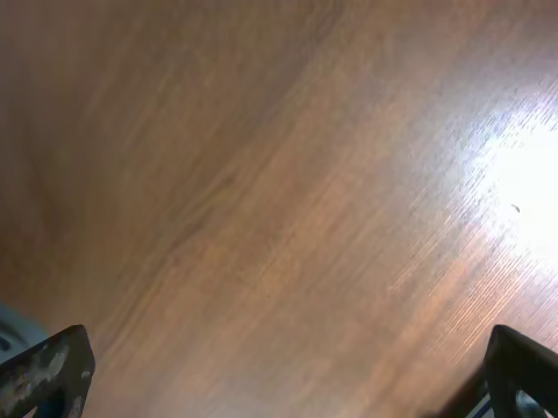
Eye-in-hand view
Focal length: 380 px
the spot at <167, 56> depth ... 33 centimetres
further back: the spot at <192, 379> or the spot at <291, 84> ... the spot at <192, 379>
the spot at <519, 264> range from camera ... 35 centimetres
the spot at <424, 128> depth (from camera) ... 33 centimetres
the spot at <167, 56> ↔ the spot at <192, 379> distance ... 31 centimetres
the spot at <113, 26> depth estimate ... 32 centimetres
